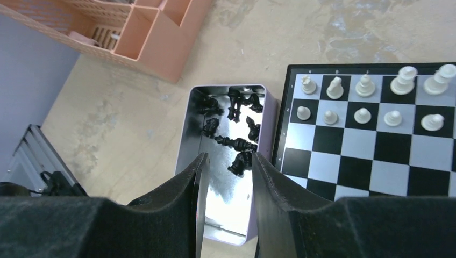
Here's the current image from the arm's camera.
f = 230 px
The small black-and-white checkered chessboard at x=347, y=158 lies roughly 7 in from the fingertips.
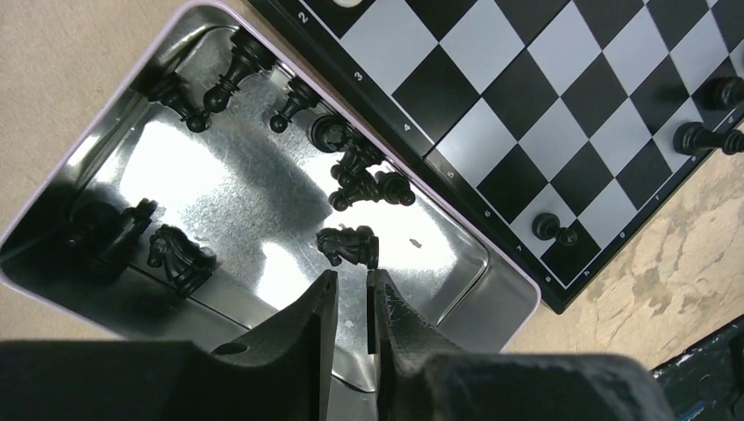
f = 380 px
The pawn at x=303, y=98 lies roughly 3 in from the fingertips.
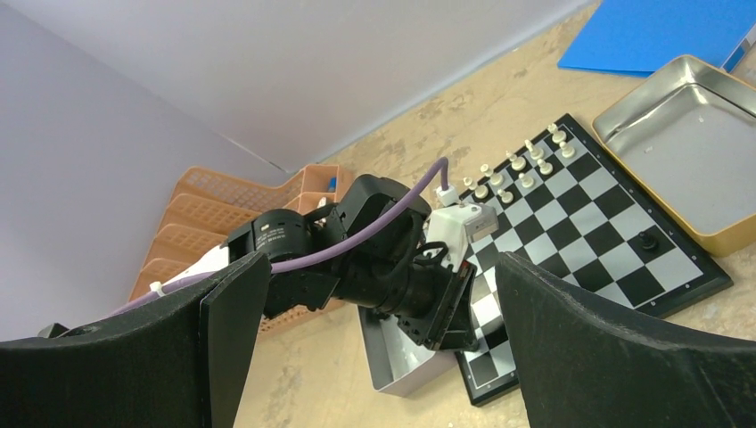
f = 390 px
The small black-and-white checkered chessboard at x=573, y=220 lies roughly 15 in from the fingertips.
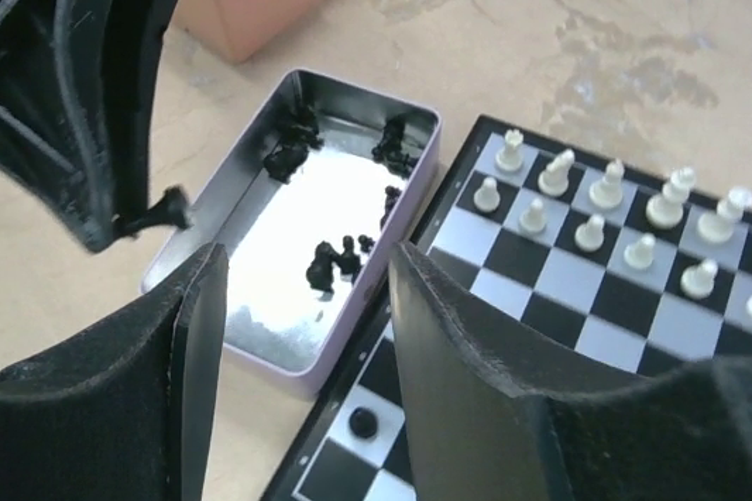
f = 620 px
The pawn at x=487, y=198 lies roughly 10 in from the fingertips.
